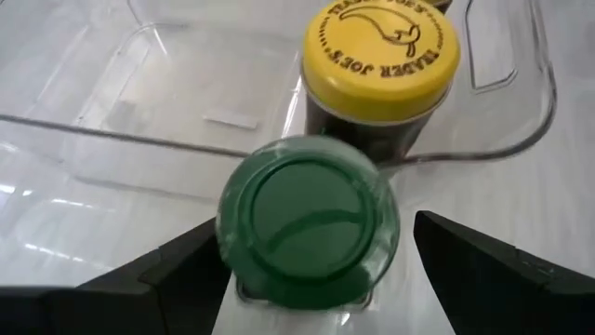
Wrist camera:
### 0.9 inches wide hole, the green-lidded jar pass or not
[A] Yes
[B] No
B

